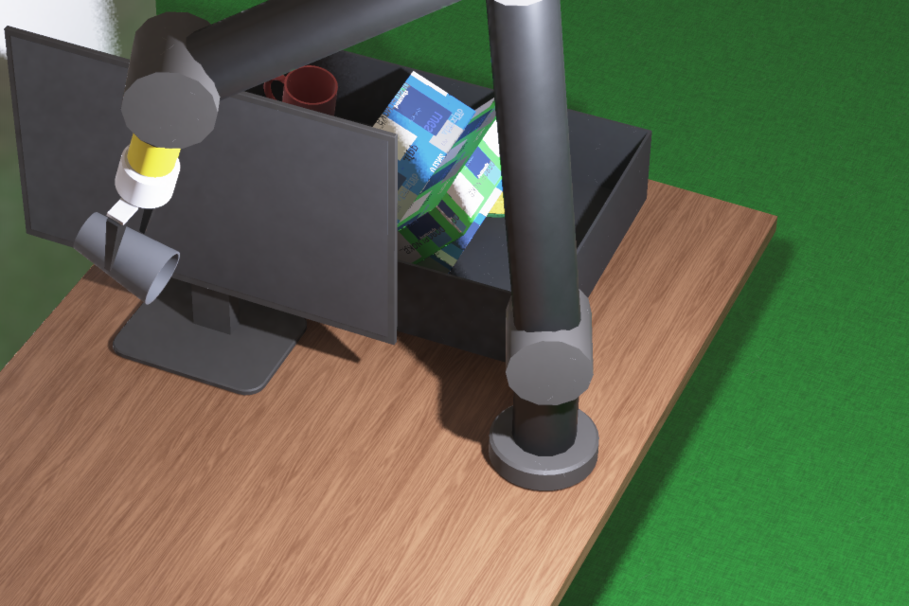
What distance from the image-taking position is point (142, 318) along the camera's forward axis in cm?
364.7

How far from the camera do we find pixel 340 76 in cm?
395.5

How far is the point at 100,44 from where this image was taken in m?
3.996

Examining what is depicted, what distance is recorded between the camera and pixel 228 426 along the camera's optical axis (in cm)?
350.7

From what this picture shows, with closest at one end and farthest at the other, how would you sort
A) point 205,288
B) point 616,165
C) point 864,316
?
point 205,288 < point 616,165 < point 864,316

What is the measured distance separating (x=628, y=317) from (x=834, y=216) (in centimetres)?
143.1

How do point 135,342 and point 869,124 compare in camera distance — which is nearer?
point 135,342

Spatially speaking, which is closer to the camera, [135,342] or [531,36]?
[531,36]

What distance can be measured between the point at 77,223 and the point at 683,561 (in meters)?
1.251

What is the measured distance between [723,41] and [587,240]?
189.8cm

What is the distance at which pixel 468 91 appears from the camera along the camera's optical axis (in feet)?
12.723

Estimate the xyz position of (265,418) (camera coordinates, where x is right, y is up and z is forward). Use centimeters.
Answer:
(-24.2, -14.7, 352.0)

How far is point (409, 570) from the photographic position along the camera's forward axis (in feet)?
10.896

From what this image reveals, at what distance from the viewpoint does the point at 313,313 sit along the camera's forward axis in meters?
3.521

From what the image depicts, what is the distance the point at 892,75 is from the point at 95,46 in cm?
194.6

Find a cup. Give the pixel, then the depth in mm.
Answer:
[132,259], 3241 mm

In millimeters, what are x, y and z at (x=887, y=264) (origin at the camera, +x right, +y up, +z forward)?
(775, 69, 4921)

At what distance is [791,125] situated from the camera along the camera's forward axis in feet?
17.157
